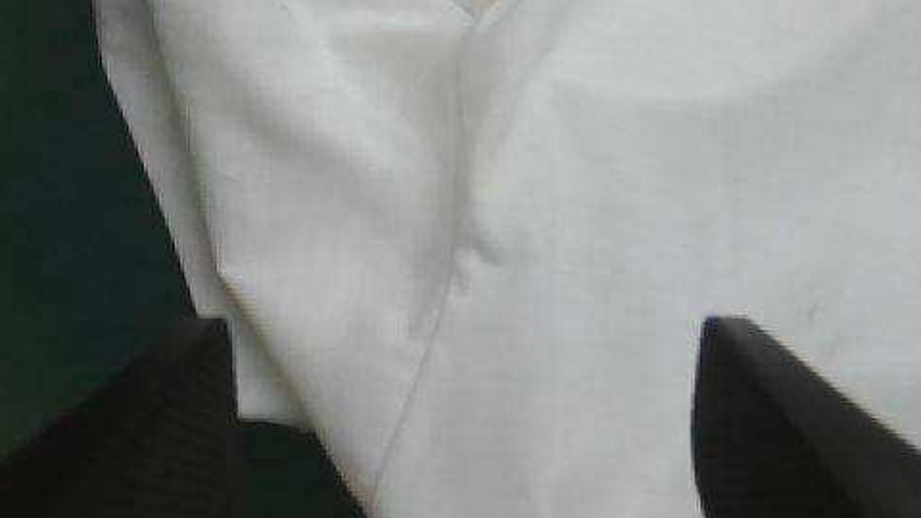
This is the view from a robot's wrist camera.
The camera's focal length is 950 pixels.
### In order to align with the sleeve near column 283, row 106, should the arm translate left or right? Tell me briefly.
Left, judging by the image.

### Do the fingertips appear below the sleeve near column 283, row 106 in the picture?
Yes.

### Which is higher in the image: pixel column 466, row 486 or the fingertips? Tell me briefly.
The fingertips are higher in the image.

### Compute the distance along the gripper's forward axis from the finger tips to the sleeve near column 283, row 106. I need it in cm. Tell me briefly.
Around 11.9 centimeters to go.

